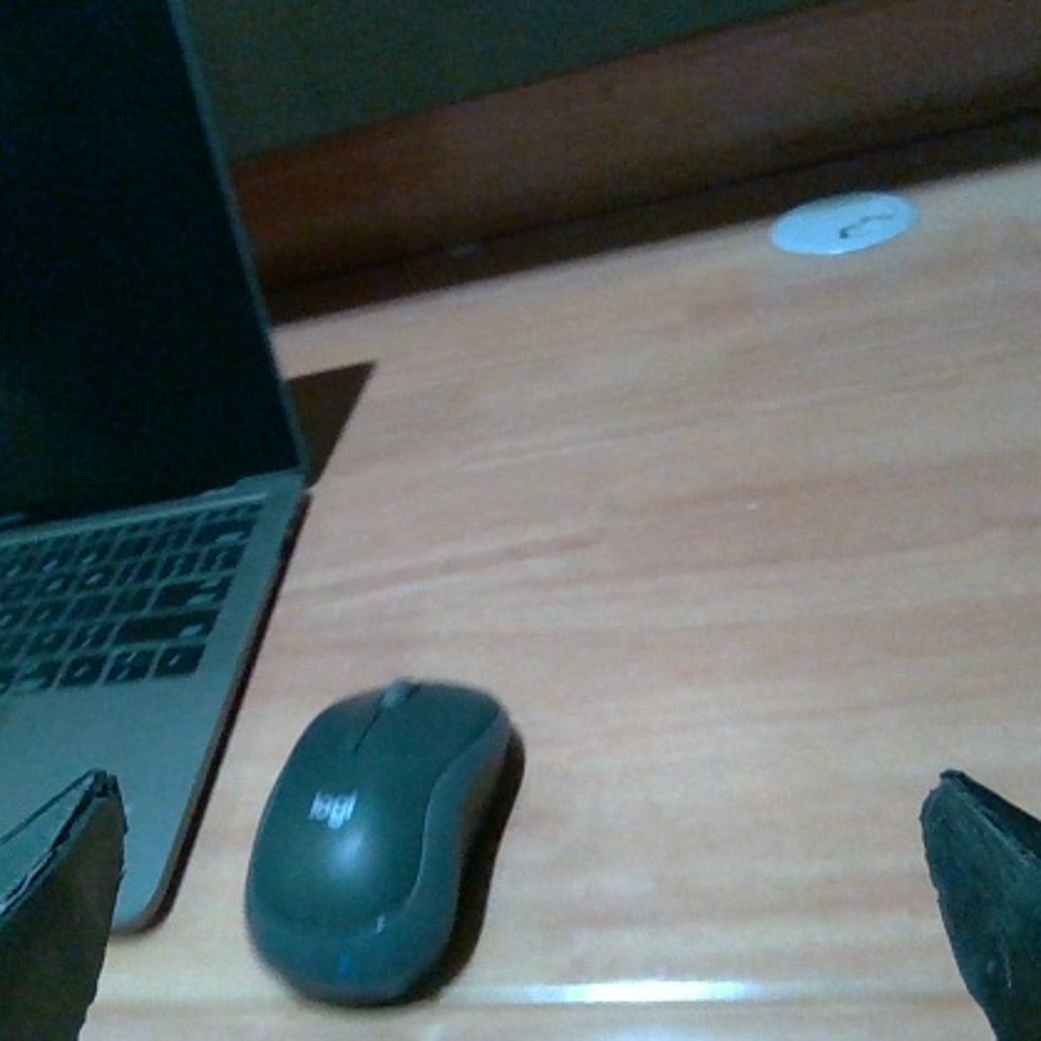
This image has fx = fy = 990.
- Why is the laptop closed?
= It's actually open.
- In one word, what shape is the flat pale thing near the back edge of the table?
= Round
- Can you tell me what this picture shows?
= A dark computer mouse sits on a wooden table beside an open laptop, with a pale disc near the back edge and gripper fingers at the lower corners.
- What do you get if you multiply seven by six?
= Forty-two
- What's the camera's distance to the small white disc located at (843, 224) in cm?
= 47.5
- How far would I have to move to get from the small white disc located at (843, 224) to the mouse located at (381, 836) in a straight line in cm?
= 40.0
